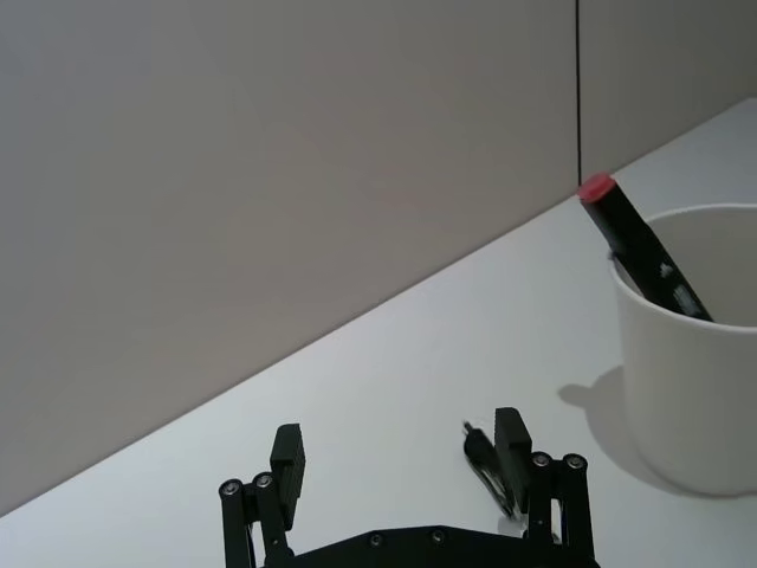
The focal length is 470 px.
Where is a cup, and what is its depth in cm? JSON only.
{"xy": [690, 369], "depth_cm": 18.3}
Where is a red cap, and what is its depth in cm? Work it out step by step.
Location: (595, 188)
Edge pixels: (581, 200), (608, 176)
Apparent size = √((608 − 581)² + (200 − 176)²) = 36 px
Real size ≈ 1.4 cm
Depth = focal length × real size / apparent size = 470 × 1.4 / 36 = 18.3 cm
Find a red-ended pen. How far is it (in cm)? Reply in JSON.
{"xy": [636, 247], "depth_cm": 19.6}
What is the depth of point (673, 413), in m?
0.209
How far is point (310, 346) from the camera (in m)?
0.388
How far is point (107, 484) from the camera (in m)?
0.305
